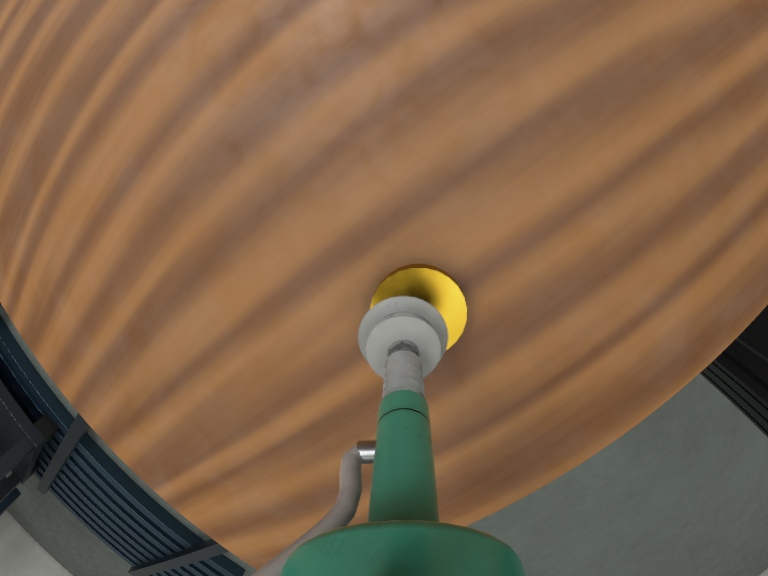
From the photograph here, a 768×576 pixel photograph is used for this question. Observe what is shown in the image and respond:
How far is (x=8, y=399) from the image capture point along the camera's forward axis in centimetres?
117.1

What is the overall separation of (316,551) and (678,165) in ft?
0.881

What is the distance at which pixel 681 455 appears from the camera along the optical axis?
118.7cm

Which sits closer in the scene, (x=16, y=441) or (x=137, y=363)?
(x=137, y=363)

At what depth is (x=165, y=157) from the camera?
0.690 feet

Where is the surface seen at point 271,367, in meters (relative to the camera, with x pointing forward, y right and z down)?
(0.248, -0.076, 0.054)

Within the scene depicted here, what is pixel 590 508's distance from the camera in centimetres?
129.1

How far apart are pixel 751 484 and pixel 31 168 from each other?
9.466ft

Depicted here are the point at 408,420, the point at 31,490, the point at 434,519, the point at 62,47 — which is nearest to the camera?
the point at 434,519

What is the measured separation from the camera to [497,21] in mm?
173

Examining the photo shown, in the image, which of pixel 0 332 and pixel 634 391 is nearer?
pixel 634 391

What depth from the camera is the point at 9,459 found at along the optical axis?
3.348 ft

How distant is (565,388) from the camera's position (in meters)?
0.236

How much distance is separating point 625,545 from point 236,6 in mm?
2344

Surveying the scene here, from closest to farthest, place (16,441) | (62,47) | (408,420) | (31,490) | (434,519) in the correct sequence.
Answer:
(434,519) → (408,420) → (62,47) → (16,441) → (31,490)

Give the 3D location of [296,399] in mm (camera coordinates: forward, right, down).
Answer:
(255, -61, 78)

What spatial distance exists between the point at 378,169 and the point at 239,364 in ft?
0.526

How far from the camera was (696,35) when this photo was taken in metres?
0.154

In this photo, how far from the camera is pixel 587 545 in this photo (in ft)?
4.519

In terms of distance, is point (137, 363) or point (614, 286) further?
point (137, 363)

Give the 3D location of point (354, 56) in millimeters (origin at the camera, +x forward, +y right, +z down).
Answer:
(186, -16, -129)

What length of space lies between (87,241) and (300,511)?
0.287 m

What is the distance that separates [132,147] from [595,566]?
2.391 m
